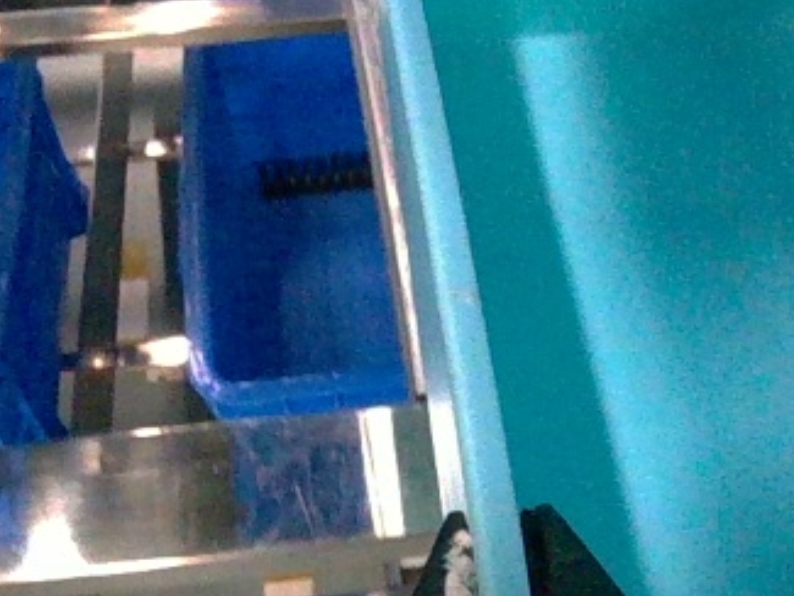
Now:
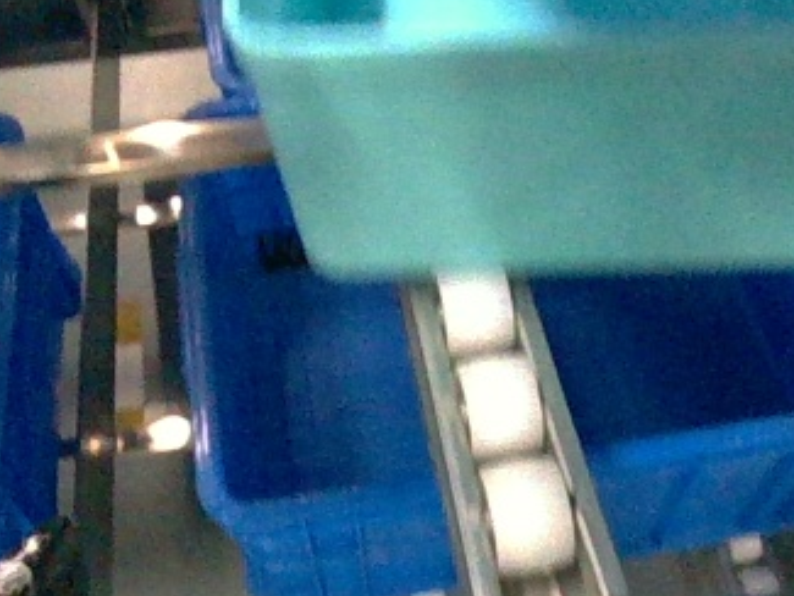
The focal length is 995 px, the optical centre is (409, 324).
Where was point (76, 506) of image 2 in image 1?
[75, 414]
